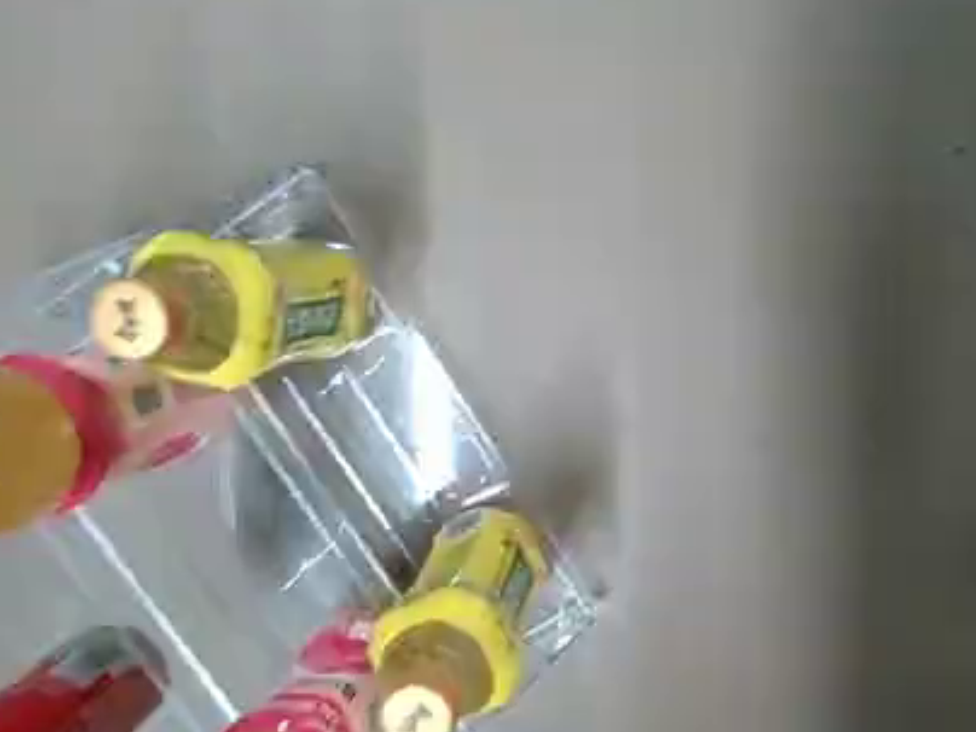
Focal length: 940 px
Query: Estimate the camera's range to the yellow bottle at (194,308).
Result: 36.1 cm
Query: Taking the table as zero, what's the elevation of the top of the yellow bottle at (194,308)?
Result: 22.1 cm
